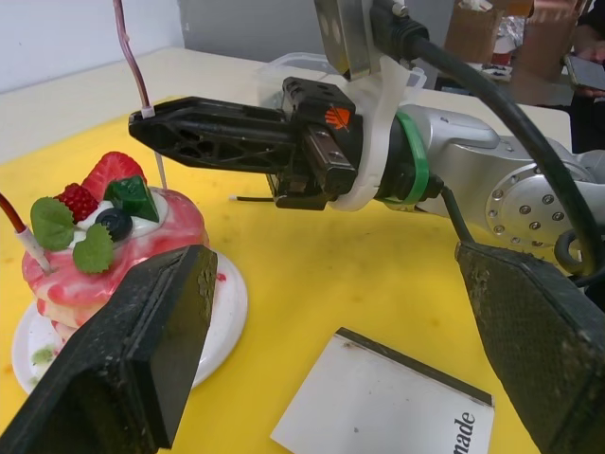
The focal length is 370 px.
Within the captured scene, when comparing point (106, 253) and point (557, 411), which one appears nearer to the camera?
point (557, 411)

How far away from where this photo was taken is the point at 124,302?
0.221 feet

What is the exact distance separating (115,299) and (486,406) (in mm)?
181

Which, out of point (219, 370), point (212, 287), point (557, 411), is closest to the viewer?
point (557, 411)

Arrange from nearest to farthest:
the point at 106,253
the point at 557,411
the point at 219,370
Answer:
the point at 557,411, the point at 106,253, the point at 219,370

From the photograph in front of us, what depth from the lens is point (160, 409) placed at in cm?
6.1

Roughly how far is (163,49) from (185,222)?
0.80 m

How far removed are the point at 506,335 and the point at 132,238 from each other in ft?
0.49

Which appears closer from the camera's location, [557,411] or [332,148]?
[557,411]

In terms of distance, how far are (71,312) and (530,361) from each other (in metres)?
0.17

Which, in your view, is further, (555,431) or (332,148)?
(332,148)

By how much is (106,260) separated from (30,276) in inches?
1.60

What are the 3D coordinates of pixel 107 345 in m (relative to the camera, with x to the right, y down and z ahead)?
(-0.031, 0.019, 0.058)

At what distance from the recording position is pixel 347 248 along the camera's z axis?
0.894ft

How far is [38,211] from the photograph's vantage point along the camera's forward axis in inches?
6.33

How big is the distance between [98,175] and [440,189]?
0.584 ft

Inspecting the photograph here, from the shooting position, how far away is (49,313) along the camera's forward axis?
167 mm

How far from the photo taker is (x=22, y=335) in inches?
7.84

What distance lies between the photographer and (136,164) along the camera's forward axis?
0.637 ft

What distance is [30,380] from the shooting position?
18.4cm

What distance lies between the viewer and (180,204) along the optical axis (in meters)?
0.19

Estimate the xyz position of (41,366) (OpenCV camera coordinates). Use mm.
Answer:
(-130, 69, 183)

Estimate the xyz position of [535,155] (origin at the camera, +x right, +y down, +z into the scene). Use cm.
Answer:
(7.3, -2.2, 11.6)
